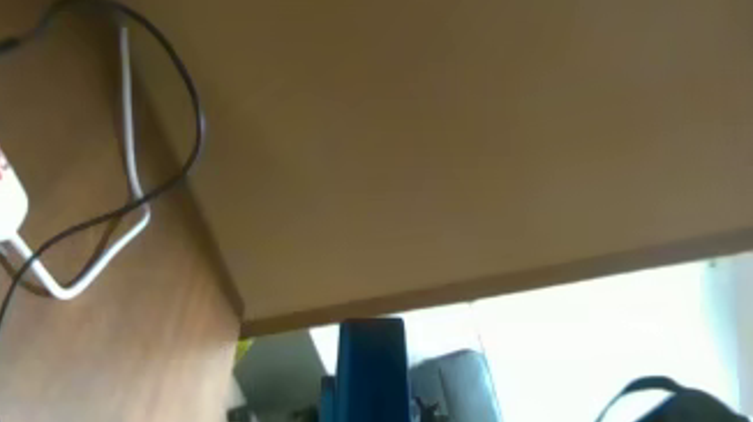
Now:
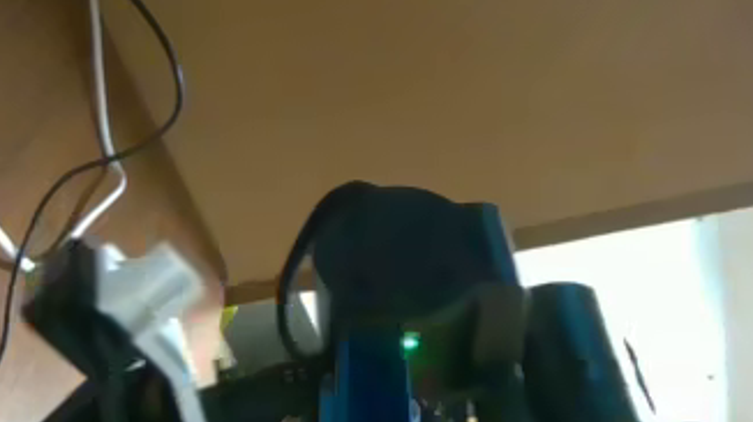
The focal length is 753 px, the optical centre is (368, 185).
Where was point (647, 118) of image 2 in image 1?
[656, 162]
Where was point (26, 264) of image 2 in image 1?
[57, 290]
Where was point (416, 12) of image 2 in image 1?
[433, 57]
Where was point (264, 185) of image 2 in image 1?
[282, 222]
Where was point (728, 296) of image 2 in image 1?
[743, 344]
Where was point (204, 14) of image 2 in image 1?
[229, 56]
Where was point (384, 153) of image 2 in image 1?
[399, 192]
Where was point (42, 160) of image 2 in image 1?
[73, 192]
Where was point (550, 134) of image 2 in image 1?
[561, 177]
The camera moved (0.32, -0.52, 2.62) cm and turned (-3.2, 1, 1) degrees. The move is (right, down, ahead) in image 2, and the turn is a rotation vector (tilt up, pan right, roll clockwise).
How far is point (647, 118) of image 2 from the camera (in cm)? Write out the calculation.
Match in image 1: (656, 162)
Lens distortion: small
With the camera's turn undone = (656, 162) rotated by (3.2, -1, -1) degrees = (641, 115)
Shift in x = 641 - 647 = -6 px, too small to triangulate
Depth by eye ≈ 89.7 cm
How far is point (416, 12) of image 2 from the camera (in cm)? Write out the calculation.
Match in image 1: (433, 57)
Lens distortion: small
With the camera's turn undone = (433, 57) rotated by (3.2, -1, -1) degrees = (418, 12)
Shift in x = 418 - 416 = 2 px, too small to triangulate
Depth by eye ≈ 84.1 cm
